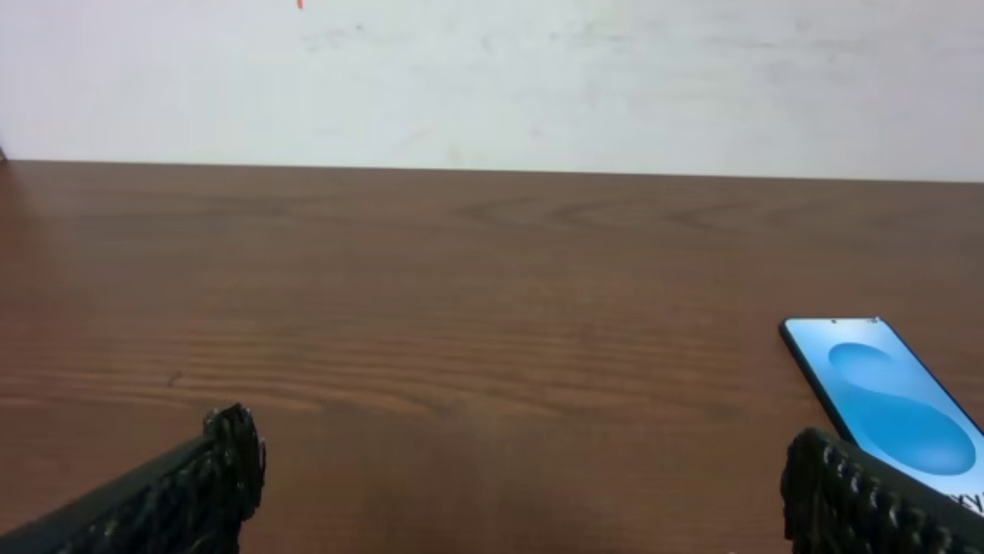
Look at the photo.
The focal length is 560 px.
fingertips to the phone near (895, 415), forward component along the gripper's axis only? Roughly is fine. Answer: 18 centimetres
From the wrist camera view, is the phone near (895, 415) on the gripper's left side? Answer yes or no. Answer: no
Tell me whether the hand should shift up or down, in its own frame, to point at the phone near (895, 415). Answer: down
